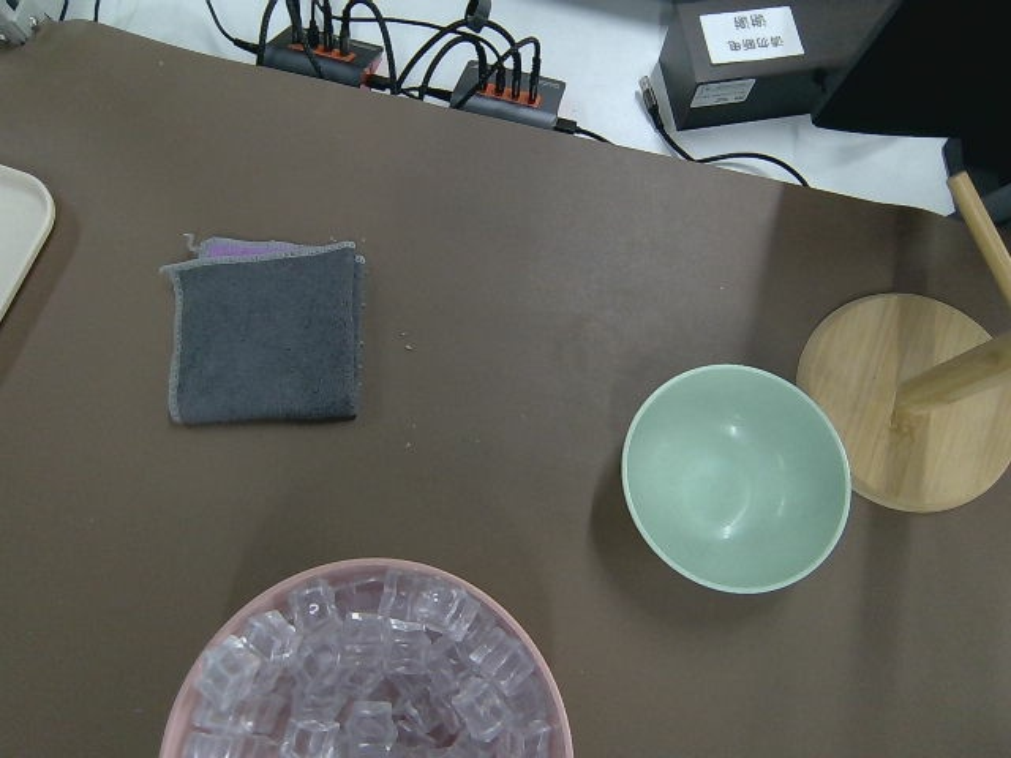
Input: Across, is the pale green bowl bigger than 7.5 cm? Answer yes or no.
Output: Yes.
Input: Give an estimate of the distance between the pale green bowl at column 735, row 469 and the wooden stand at column 910, row 379. Use cm. Use a full sentence.
Output: From the pale green bowl at column 735, row 469 to the wooden stand at column 910, row 379 it is 13.0 cm.
Input: Where along the depth axis is the wooden stand, counting from the camera? Use cm. Use a full sentence.
Output: The wooden stand appears at a camera distance of 47.9 cm.
Input: Camera distance of the pale green bowl? Use cm. Use a full sentence.
Output: The camera sees the pale green bowl at a depth of 47.6 cm.
